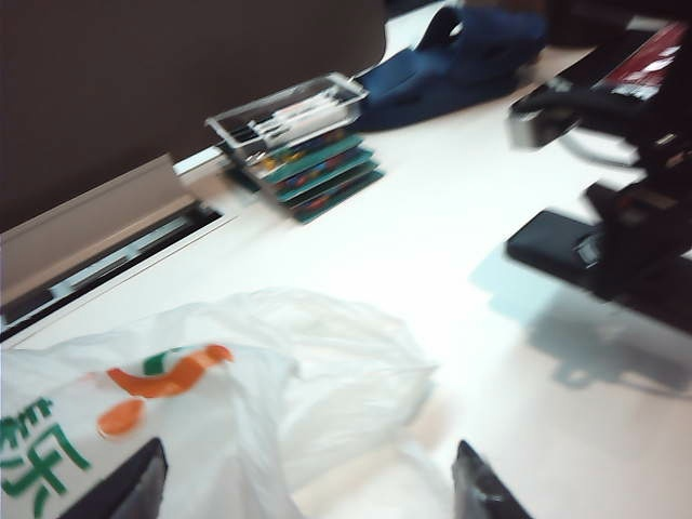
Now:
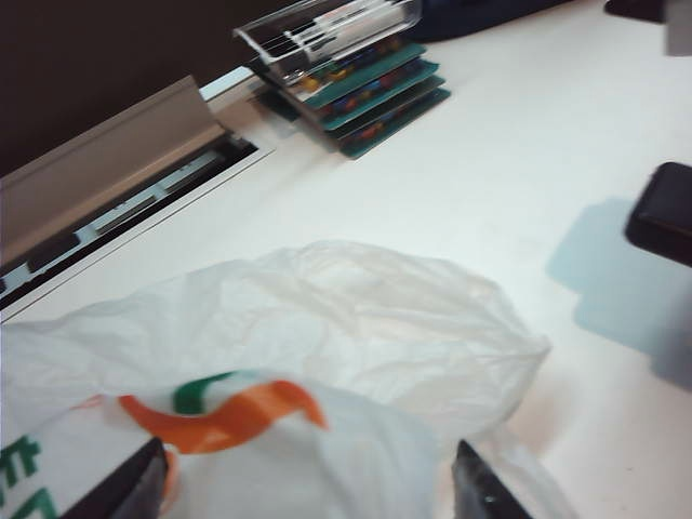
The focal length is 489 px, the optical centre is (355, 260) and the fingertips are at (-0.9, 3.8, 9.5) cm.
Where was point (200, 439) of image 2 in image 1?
[161, 389]
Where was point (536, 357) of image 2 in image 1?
[426, 370]
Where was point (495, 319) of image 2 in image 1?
[400, 345]
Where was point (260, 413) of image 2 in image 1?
[199, 366]
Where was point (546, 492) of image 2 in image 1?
[430, 473]
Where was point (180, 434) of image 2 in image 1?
[147, 388]
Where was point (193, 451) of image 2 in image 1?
[155, 396]
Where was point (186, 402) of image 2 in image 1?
[152, 366]
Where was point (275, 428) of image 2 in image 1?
[207, 374]
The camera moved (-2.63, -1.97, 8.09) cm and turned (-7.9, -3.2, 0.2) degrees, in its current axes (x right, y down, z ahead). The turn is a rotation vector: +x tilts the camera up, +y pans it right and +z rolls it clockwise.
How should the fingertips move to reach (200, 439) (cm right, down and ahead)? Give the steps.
Same point in image 1: (161, 389)
Lens distortion: small
With the camera's turn undone = (161, 389) rotated by (7.9, 3.2, -0.2) degrees = (197, 318)
Shift in y = 318 - 439 = -121 px
Pixels from centre = 318 - 260 = 58 px
Depth = (focal length × move down - pixels from centre × move ahead) / shift = (489 × (-1.97) - 58 × 8.09) / (-121) = (-963.33 - 469.22) / (-121) = -1432.55 / (-121) = 11.8 cm
Right of the camera = (x - centre x) × depth / focal length = (200 - 355) × 11.8 / 489 = -3.7 cm
Down from the camera = (y - centre y) × depth / focal length = (439 - 260) × 11.8 / 489 = 4.3 cm
Offset = (right, down, depth) - fingertips = (-3.7, 4.3, 11.8) - (-0.9, 3.8, 9.5) = (-2.8, 0.5, 2.3) cm
Is that point where the fingertips would close? no
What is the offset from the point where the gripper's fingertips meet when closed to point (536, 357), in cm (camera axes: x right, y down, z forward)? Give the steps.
Same point in image 1: (426, 370)
Lens distortion: small
With the camera's turn undone = (426, 370) rotated by (7.9, 3.2, -0.2) degrees = (453, 301)
Shift in x = 453 - 536 = -83 px
Pixels from centre = 453 - 355 = 98 px
Depth = (focal length × move right - pixels from centre × move ahead) / shift = (489 × (-2.63) - 98 × 8.09) / (-83) = (-1286.07 - 792.82) / (-83) = -2078.89 / (-83) = 25.0 cm
Right of the camera = (x - centre x) × depth / focal length = (536 - 355) × 25.0 / 489 = 9.3 cm
Down from the camera = (y - centre y) × depth / focal length = (357 - 260) × 25.0 / 489 = 5.0 cm
Offset = (right, down, depth) - fingertips = (9.3, 5.0, 25.0) - (-0.9, 3.8, 9.5) = (10.2, 1.2, 15.5) cm
Is that point where the fingertips would close? no
